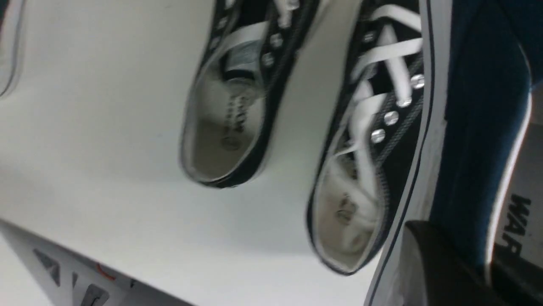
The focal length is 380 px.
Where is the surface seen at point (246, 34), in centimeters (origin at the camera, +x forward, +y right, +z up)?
(30.6, -2.6, 10.0)

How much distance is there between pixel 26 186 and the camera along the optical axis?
1.348 ft

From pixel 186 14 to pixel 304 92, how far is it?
137 millimetres

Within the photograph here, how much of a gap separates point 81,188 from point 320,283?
26.0 cm

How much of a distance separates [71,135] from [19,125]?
0.064 m

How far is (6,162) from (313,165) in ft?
1.087

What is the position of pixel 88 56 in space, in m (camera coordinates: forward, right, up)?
(0.393, -0.194, 0.105)

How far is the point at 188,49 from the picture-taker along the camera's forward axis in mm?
370

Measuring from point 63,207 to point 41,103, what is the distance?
4.37 inches

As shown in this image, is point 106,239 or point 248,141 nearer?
point 248,141

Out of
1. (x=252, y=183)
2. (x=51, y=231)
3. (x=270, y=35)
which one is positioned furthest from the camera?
(x=51, y=231)

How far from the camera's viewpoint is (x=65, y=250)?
412 millimetres

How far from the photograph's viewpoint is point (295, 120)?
0.353 meters

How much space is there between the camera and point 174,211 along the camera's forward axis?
37.9cm

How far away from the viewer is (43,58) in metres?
0.405

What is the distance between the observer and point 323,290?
0.354 meters

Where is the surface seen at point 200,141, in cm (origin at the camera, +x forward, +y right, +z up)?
(32.7, -6.7, 1.6)

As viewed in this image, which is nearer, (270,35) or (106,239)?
(270,35)

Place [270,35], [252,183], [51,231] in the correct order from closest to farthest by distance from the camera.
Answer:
[270,35] < [252,183] < [51,231]

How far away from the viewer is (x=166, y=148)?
14.91 inches

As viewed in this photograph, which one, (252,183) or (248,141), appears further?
(252,183)

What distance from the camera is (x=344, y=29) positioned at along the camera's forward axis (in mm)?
338

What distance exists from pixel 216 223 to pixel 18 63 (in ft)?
0.895
